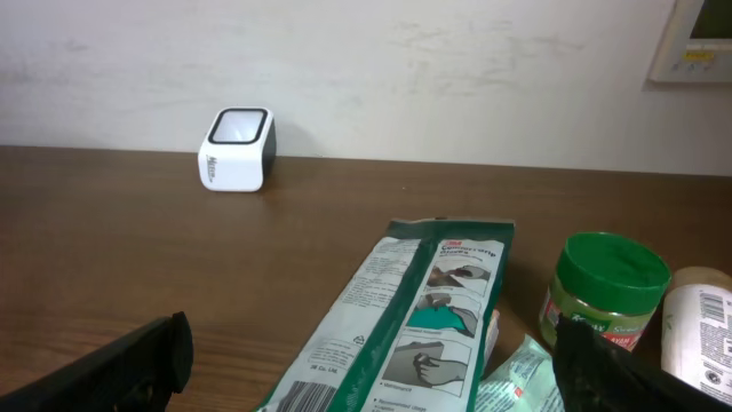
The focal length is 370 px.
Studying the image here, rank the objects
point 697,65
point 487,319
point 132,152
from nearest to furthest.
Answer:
point 487,319 < point 697,65 < point 132,152

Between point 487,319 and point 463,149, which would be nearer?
point 487,319

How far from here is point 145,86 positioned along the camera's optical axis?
24.27 inches

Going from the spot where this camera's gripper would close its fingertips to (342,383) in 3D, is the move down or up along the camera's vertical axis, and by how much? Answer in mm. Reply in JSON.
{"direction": "down", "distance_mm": 83}

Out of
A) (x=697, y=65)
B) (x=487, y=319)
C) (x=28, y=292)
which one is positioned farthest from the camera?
(x=697, y=65)

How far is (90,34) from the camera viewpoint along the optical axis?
58.6 centimetres

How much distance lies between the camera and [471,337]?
257 millimetres

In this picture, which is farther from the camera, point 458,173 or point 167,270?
point 458,173

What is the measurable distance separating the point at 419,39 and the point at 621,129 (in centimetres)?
33.9

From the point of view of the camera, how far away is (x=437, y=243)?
37.9cm

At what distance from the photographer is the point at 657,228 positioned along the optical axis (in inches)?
17.75

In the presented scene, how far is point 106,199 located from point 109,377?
1.769ft

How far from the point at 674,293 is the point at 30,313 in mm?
554

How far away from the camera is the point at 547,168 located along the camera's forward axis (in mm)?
602

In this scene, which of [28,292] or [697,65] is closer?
[28,292]

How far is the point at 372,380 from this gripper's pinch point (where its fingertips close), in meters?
0.167

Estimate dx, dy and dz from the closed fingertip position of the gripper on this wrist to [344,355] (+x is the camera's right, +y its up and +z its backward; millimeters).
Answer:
(-13, -73, -171)

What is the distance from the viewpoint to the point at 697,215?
0.475m

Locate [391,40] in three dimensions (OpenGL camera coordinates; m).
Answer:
(0.042, 0.239, -0.540)

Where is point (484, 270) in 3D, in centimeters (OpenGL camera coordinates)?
(10.6, -5.7, -32.3)

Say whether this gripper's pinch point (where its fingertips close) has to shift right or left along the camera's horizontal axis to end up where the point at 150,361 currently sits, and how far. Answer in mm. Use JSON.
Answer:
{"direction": "left", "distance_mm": 47}

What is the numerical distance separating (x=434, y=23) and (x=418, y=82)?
8.4 centimetres

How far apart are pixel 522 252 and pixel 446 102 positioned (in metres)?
0.270

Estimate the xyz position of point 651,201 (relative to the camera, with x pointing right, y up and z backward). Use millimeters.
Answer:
(399, 4, -508)

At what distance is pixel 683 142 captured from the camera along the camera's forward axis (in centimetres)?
56.0

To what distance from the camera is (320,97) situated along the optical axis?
0.592 m

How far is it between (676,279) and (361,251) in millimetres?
285
